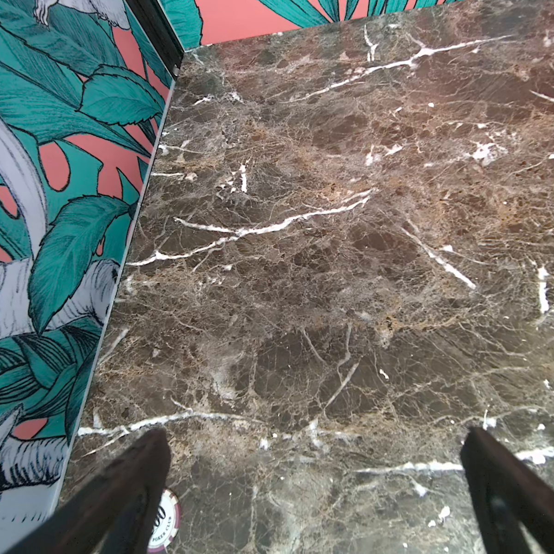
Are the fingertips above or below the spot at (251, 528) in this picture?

above

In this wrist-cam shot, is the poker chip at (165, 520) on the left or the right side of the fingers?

left

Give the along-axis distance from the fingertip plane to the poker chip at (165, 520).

7.5 cm

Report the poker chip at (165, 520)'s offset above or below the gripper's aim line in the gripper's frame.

19.4 cm down

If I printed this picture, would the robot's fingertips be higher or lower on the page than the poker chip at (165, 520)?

higher

